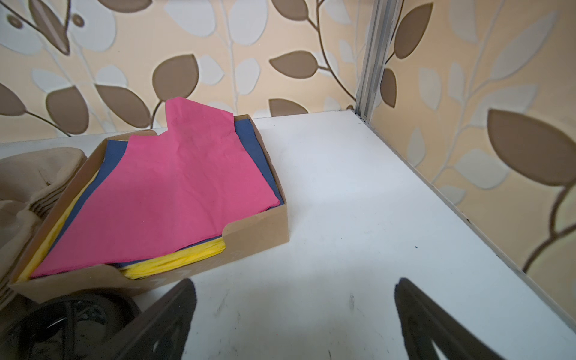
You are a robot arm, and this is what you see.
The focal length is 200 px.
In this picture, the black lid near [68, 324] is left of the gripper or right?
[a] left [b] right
a
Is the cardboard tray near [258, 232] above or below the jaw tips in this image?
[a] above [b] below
a
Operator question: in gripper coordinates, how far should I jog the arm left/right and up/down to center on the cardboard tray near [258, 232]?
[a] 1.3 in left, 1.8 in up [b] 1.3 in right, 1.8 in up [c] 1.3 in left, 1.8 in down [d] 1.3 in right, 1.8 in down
c
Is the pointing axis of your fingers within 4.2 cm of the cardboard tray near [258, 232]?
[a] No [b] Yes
a
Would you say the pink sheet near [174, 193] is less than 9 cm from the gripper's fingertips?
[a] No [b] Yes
a
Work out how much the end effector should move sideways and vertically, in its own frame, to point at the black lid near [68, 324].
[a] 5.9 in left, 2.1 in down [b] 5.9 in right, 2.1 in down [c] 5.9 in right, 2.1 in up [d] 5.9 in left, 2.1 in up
a
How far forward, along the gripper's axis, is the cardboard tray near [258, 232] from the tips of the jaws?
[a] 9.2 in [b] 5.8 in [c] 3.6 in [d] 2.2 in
c
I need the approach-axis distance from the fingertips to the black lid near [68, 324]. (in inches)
0.6 in
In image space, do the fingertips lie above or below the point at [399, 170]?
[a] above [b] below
b
